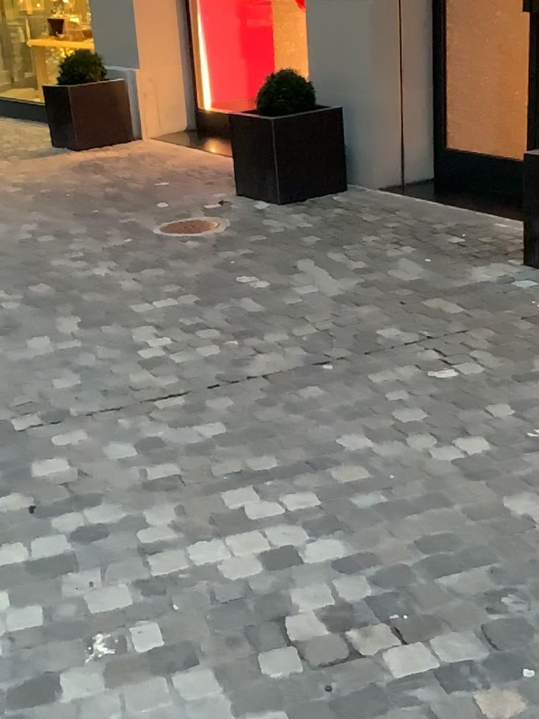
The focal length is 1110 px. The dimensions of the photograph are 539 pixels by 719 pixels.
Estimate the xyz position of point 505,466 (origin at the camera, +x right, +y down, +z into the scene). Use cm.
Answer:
(64, 29, 300)

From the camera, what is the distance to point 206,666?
7.36 ft

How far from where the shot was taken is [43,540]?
2808mm

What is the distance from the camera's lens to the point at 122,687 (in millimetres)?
2197

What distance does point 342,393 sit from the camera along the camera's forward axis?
11.8 feet

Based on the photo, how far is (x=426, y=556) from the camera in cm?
258

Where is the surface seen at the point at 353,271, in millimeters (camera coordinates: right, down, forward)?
(372, -387, 4920)

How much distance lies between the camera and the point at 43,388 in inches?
152

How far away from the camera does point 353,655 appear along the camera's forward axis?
2231 millimetres

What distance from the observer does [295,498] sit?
115 inches

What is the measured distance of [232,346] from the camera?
162 inches
